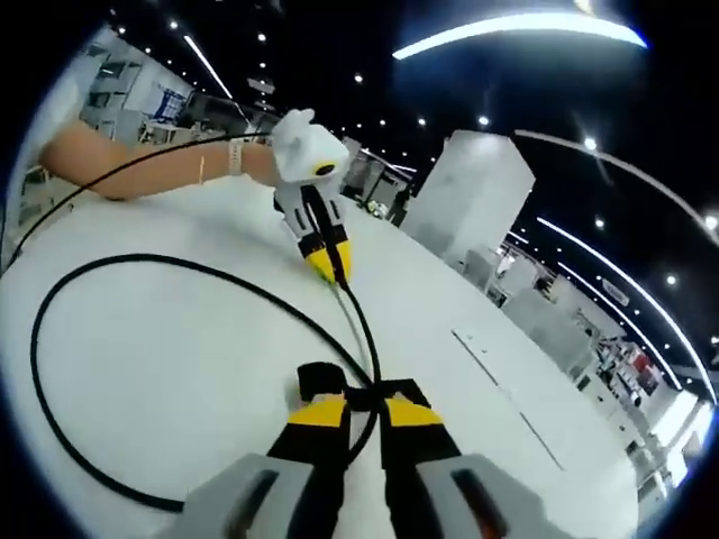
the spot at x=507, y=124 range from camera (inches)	88.0
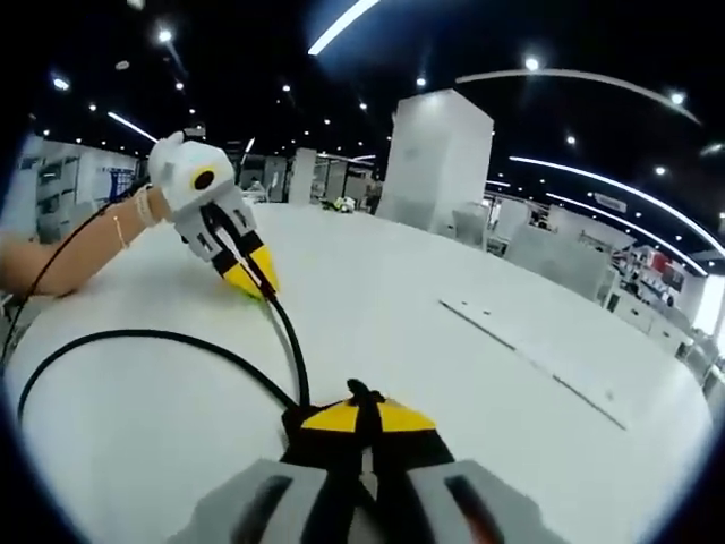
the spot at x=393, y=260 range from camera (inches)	18.4
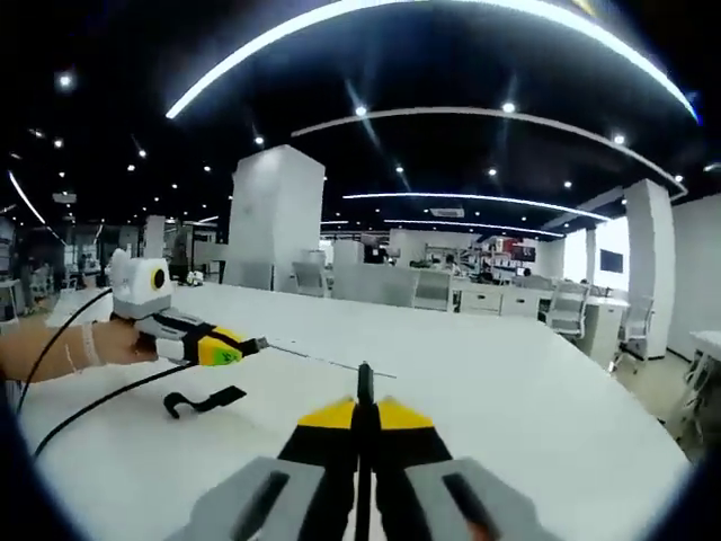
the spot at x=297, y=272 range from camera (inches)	105.7
